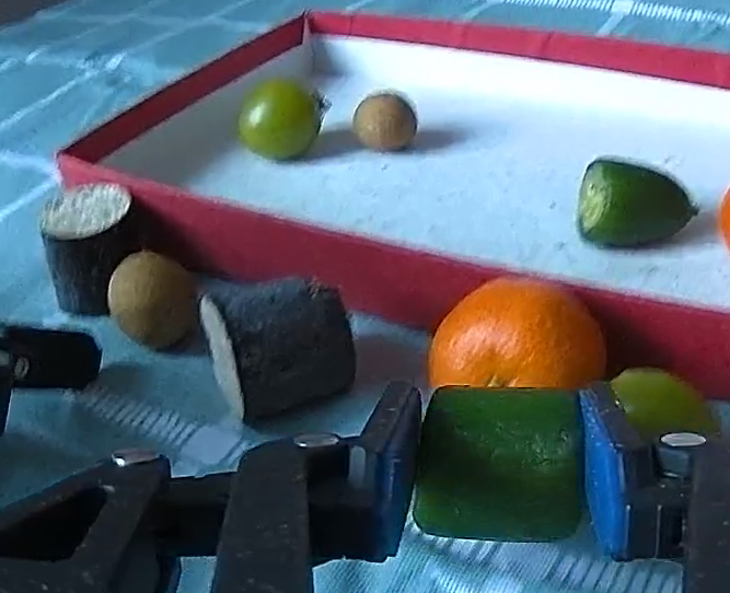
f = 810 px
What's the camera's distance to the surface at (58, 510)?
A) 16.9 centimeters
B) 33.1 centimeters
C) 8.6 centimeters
C)
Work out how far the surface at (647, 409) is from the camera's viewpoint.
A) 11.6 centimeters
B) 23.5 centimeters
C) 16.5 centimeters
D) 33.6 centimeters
C)
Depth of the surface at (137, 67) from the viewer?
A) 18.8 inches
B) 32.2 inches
A)
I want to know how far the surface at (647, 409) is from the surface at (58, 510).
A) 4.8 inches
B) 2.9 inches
A)
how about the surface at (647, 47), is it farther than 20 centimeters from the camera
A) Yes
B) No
A)
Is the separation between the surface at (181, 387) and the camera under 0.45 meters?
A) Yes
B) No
A)
